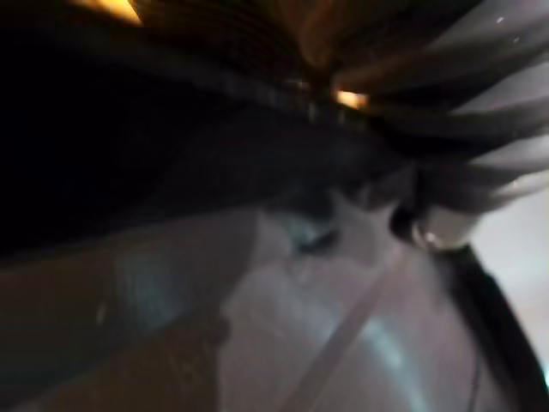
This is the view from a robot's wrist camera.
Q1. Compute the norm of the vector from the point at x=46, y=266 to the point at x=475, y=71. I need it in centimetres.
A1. around 10.6 centimetres

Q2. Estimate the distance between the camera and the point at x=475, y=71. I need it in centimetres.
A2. around 6.1 centimetres

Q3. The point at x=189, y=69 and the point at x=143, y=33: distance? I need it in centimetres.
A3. around 1.2 centimetres

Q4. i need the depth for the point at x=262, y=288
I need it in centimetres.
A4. around 10.2 centimetres

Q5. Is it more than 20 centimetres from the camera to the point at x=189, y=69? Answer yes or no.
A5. no

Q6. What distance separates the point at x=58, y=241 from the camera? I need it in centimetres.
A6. around 6.2 centimetres

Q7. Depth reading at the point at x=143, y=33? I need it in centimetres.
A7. around 6.1 centimetres

